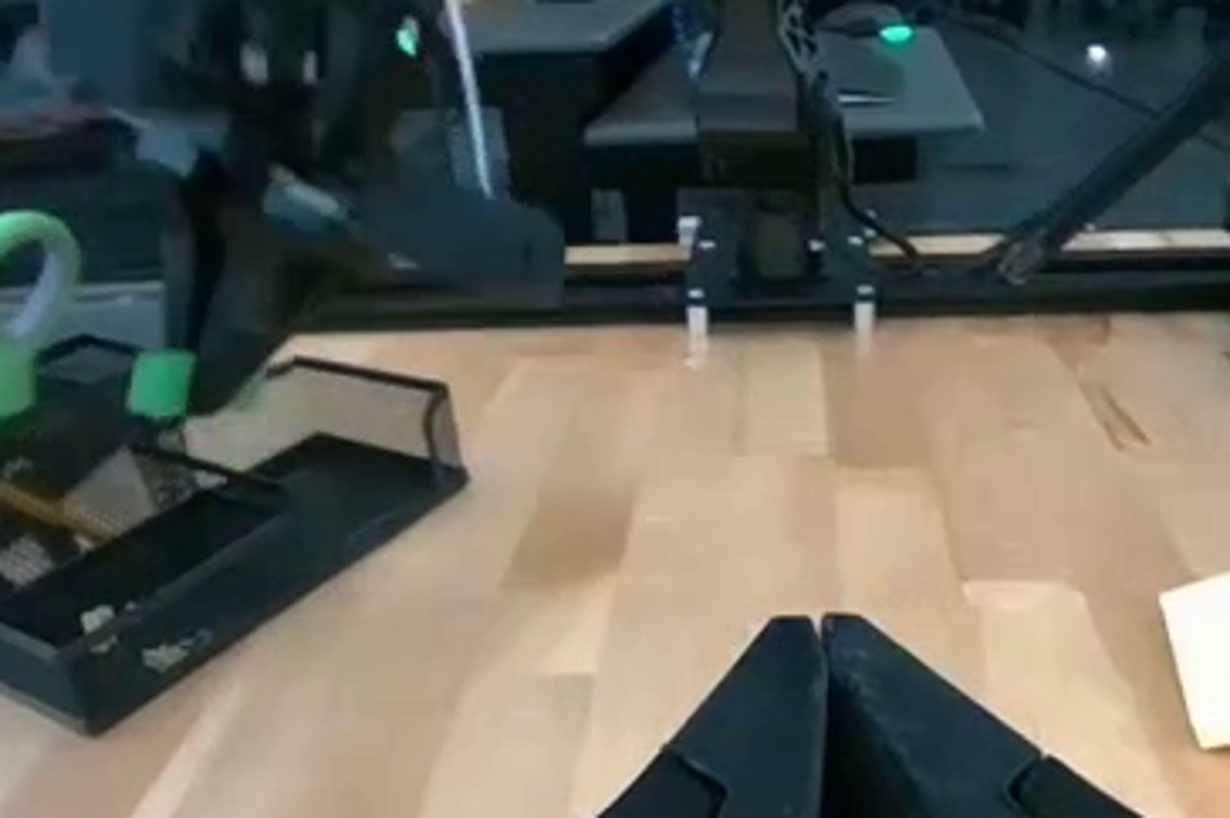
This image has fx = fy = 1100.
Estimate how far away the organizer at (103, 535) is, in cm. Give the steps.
Real size ≈ 13.0 cm
Opposite edges: (103, 343), (239, 638)
Apparent size = √((239 − 103)² + (638 − 343)²) = 325 px
Distance from the camera = focal length × real size / apparent size = 1100 × 13.0 / 325 = 44.0 cm
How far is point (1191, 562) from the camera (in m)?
0.45
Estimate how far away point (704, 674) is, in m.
0.40
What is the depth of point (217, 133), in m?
0.32
